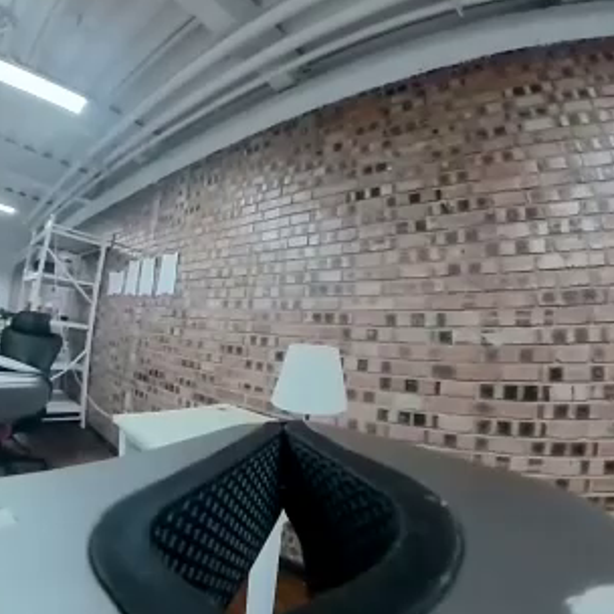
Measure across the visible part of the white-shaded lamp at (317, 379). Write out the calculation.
True span ≈ 16.6 cm
Endpoints: (279, 379), (342, 379)
Span in the image = 342 − 279 = 63 px
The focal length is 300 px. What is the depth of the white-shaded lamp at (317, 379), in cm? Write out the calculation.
Distance = focal length × true span / span in the image = 300 × 16.6 / 63 = 79.0 cm
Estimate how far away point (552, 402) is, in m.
0.723
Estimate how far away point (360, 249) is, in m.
1.247
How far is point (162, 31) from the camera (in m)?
1.639
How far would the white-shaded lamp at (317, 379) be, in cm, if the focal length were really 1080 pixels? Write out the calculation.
Distance = focal length × true span / span in the image = 1080 × 16.6 / 63 = 284.6 cm
